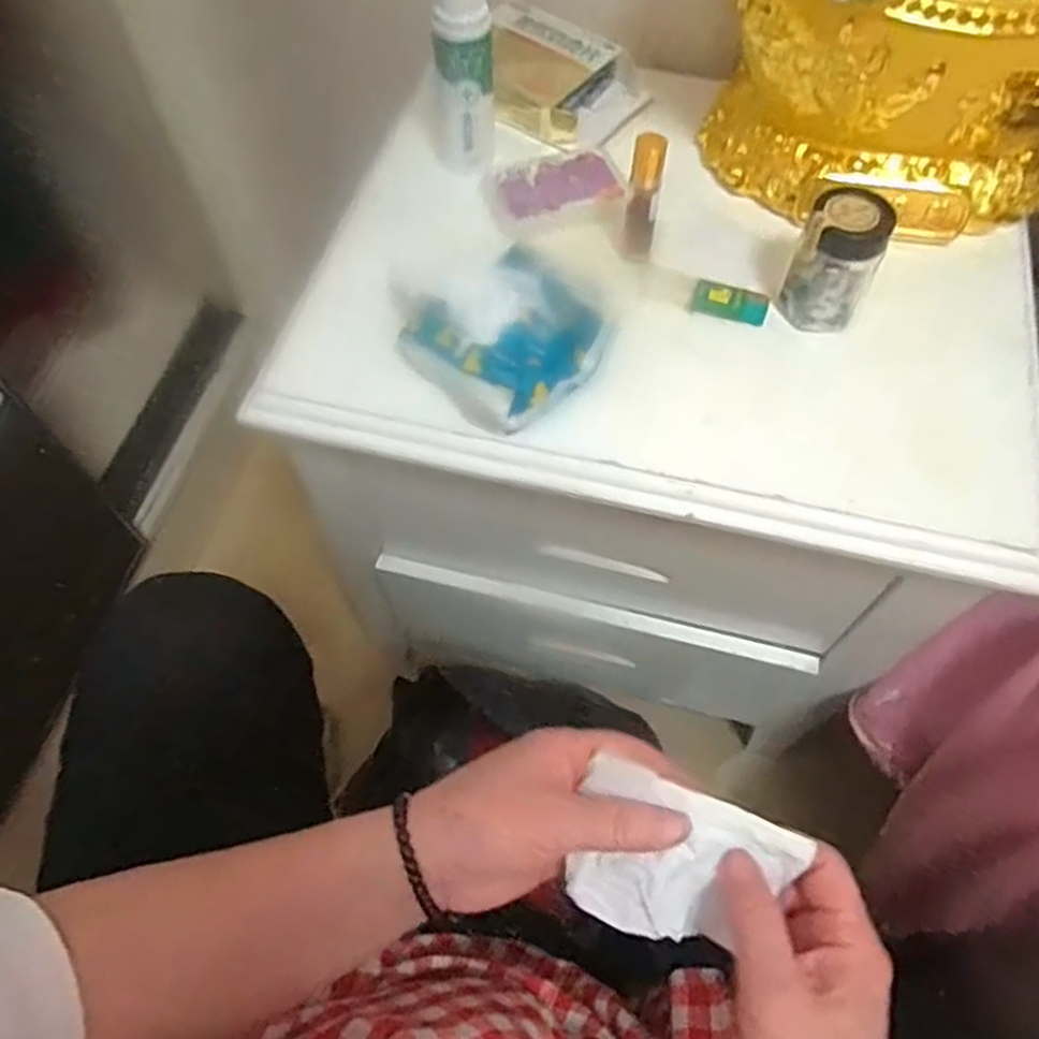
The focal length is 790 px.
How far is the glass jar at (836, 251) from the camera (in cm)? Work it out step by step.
Endpoints: (866, 189), (808, 332)
Physical span ≈ 9.3 cm
Apparent span = √((866 − 808)² + (332 − 189)²) = 154 px
Depth = focal length × physical span / apparent span = 790 × 9.3 / 154 = 47.7 cm
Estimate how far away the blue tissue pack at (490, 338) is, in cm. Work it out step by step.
Endpoints: (451, 280), (568, 396)
Physical span ≈ 9.9 cm
Apparent span = √((568 − 451)² + (396 − 280)²) = 165 px
Depth = focal length × physical span / apparent span = 790 × 9.9 / 165 = 47.4 cm
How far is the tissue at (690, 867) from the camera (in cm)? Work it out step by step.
Endpoints: (582, 778), (803, 873)
Physical span ≈ 10.7 cm
Apparent span = √((803 − 582)² + (873 − 778)²) = 241 px
Depth = focal length × physical span / apparent span = 790 × 10.7 / 241 = 35.1 cm
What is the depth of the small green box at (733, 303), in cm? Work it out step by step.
Endpoints: (691, 294), (767, 312)
Physical span ≈ 5.0 cm
Apparent span = √((767 − 691)² + (312 − 294)²) = 78 px
Depth = focal length × physical span / apparent span = 790 × 5.0 / 78 = 50.6 cm
